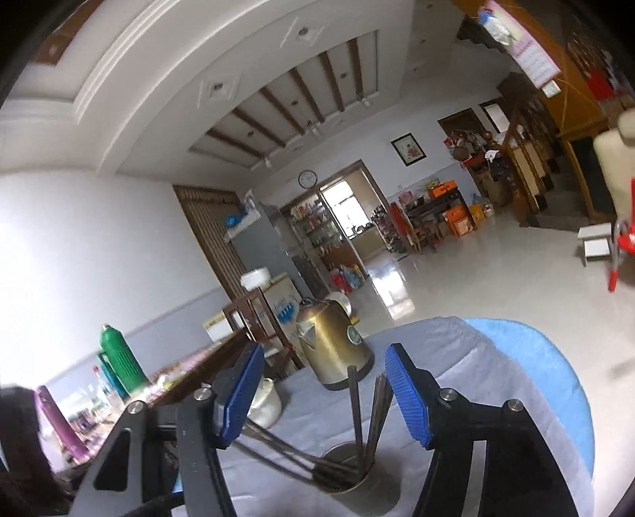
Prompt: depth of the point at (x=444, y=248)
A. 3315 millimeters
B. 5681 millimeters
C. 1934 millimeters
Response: A

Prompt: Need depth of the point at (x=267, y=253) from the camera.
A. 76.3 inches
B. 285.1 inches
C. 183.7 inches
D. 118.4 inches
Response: D

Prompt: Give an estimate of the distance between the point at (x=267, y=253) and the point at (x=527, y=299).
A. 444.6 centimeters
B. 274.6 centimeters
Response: B

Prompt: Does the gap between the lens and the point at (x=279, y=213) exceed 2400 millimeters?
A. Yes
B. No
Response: A

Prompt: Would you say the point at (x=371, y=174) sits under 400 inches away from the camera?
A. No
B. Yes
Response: B

